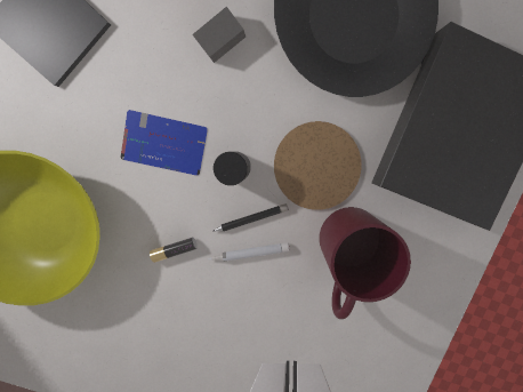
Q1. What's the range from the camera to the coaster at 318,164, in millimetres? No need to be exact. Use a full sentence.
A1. Along the camera's viewing axis, the coaster at 318,164 is 408mm out.

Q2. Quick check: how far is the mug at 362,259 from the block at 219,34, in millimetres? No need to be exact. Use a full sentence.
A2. Measured point to point, the mug at 362,259 and the block at 219,34 are 283mm apart.

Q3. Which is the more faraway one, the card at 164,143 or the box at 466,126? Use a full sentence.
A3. Out of the card at 164,143 and the box at 466,126, the one further from the camera is the card.

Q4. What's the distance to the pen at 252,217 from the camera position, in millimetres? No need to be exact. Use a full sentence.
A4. The camera is separated from the pen at 252,217 by 415mm.

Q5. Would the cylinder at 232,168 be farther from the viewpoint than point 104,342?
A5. no

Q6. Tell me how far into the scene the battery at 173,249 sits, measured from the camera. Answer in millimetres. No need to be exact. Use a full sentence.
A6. Relative to the camera, the battery at 173,249 sits at a depth of 418mm.

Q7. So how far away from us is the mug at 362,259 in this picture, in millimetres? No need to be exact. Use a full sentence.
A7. Looking through the camera, the mug at 362,259 is about 418mm away.

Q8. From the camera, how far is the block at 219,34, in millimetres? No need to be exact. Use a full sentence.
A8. The z-distance from the camera to the block at 219,34 is 377mm.

